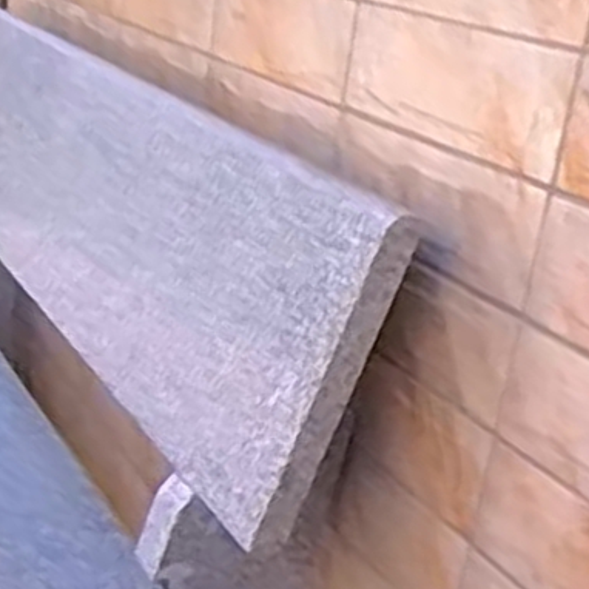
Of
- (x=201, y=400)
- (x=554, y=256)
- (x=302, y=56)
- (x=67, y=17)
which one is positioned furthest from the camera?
(x=67, y=17)

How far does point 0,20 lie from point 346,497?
1090 millimetres

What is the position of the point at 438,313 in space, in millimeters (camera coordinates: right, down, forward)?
(124, 17, 1017)

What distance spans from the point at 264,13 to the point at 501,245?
49.8 cm

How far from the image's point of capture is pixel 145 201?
135.0 centimetres

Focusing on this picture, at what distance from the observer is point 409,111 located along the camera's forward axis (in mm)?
1071

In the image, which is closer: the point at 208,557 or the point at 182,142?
the point at 208,557

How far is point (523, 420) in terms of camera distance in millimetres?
934

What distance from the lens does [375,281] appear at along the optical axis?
947 mm

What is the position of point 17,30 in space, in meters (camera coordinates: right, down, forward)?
(-0.426, -0.406, 1.777)

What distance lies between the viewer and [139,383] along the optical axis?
4.014ft

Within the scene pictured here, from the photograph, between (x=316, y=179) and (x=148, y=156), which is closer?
(x=316, y=179)

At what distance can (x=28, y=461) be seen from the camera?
4.141 feet

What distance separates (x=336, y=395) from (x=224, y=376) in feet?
0.490

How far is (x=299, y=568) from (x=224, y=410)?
0.210m

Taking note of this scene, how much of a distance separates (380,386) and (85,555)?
334 mm

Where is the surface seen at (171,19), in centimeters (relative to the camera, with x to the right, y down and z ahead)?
(-16.4, -36.5, 155.8)

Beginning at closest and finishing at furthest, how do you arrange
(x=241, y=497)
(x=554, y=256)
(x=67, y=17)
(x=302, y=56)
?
(x=554, y=256), (x=241, y=497), (x=302, y=56), (x=67, y=17)

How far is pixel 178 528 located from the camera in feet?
3.536

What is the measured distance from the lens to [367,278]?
94.6cm

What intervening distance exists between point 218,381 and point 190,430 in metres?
0.058

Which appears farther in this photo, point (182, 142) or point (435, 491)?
point (182, 142)

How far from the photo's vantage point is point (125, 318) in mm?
1289
